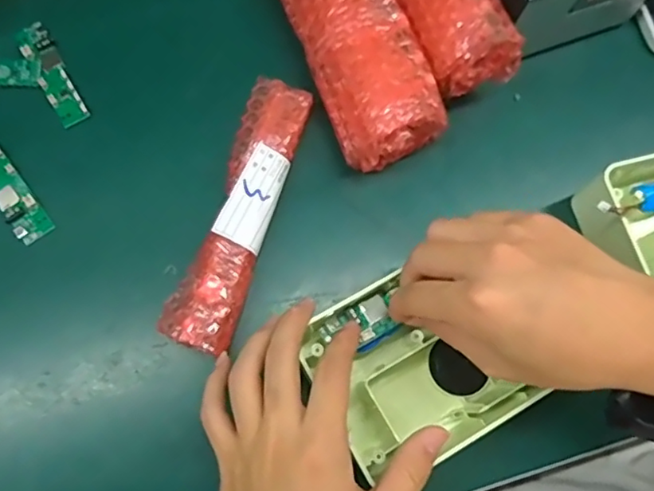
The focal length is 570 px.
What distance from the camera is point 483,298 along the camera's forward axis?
0.885ft

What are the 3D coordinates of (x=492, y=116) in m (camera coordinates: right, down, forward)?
(0.125, -0.098, 0.439)

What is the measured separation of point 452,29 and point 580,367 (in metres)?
0.223

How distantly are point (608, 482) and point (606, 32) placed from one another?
353 millimetres

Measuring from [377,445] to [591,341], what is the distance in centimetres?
15.3

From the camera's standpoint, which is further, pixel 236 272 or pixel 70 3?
pixel 70 3

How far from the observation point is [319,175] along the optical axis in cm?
40.6

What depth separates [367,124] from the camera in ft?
1.225

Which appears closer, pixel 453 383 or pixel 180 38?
pixel 453 383

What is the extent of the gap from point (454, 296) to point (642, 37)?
0.315m

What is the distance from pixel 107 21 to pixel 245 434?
33.6cm

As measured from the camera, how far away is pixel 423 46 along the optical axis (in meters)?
0.388

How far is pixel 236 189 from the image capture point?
38.1 cm

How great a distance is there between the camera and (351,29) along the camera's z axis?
0.383 metres

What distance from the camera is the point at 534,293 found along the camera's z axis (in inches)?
10.68

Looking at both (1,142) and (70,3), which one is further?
(70,3)

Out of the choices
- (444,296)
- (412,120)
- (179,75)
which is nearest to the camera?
(444,296)

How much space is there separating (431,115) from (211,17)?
19.5cm

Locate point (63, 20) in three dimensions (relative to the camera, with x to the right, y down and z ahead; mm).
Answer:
(-207, -177, 433)

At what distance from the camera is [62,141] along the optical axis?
400 millimetres

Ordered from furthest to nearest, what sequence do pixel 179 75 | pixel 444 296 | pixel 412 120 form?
pixel 179 75 → pixel 412 120 → pixel 444 296

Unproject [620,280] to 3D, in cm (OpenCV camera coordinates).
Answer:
(14.3, 1.7, 28.7)

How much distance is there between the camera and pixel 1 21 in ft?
1.392
